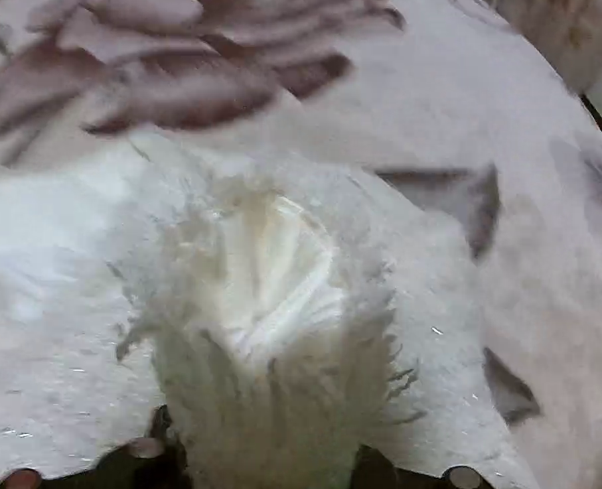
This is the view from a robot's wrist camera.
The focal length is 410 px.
The scene depth at the big plush floral bedspread at column 533, row 157 is 30.5 centimeters.
The z-distance from the camera to point column 23, row 148 is 27.5 centimeters.
The segment joining the big plush floral bedspread at column 533, row 157 and point column 522, row 381 has a length of 19.5 centimeters.
